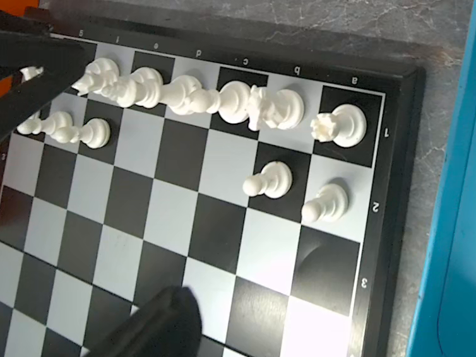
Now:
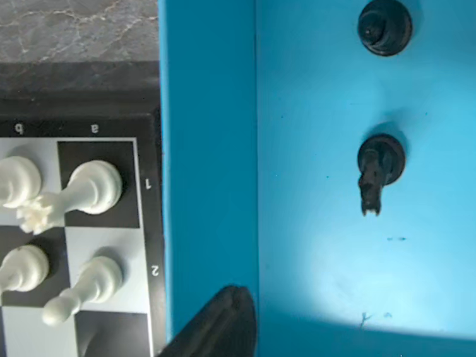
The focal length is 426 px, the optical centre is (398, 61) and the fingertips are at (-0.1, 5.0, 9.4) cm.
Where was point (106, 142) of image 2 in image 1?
[360, 93]
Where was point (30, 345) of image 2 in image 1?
[260, 245]
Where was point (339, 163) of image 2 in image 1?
out of view
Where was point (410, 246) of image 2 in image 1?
out of view
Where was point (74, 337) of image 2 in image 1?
[295, 247]
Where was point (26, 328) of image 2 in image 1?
[261, 230]
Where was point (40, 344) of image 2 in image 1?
[268, 246]
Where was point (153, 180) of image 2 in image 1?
[391, 130]
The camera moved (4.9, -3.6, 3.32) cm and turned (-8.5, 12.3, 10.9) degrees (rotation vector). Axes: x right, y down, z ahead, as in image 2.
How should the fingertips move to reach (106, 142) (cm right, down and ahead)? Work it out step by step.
In image 1: (360, 93)
Lens distortion: small
Corrected for the turn = (360, 93) rotated by (8.5, -12.3, -10.9) degrees = (266, 46)
Disparity in x = 266 − 106 = 160 px
Pixels from centre = 266 − 398 = -132 px
Depth = (focal length × move right − pixels from centre × move ahead) ÷ disparity = (426 × 4.9 − (-132) × 3.32) ÷ 160 = (2087.4 − (-438.24)) ÷ 160 = 2525.64 ÷ 160 = 15.8 cm
Right of the camera ≈ -10.8 cm
Down from the camera ≈ 2.8 cm
From the fingertips = (right, down, depth) − fingertips = (-10.8, 2.8, 15.8) − (-0.1, 5.0, 9.4) = (-10.7, -2.2, 6.4) cm
Between the fingers? no
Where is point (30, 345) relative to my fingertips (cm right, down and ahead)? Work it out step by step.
In image 1: (260, 245)
Lens distortion: small
Corrected for the turn = (260, 245) rotated by (8.5, -12.3, -10.9) degrees = (196, 218)
Disparity in x = 196 − 30 = 166 px
Pixels from centre = 196 − 398 = -202 px
Depth = (focal length × move right − pixels from centre × move ahead) ÷ disparity = (426 × 4.9 − (-202) × 3.32) ÷ 166 = (2087.4 − (-670.64)) ÷ 166 = 2758.04 ÷ 166 = 16.6 cm
Right of the camera ≈ -14.4 cm
Down from the camera ≈ 10.4 cm
From the fingertips = (right, down, depth) − fingertips = (-14.4, 10.4, 16.6) − (-0.1, 5.0, 9.4) = (-14.3, 5.4, 7.2) cm
Between the fingers? no
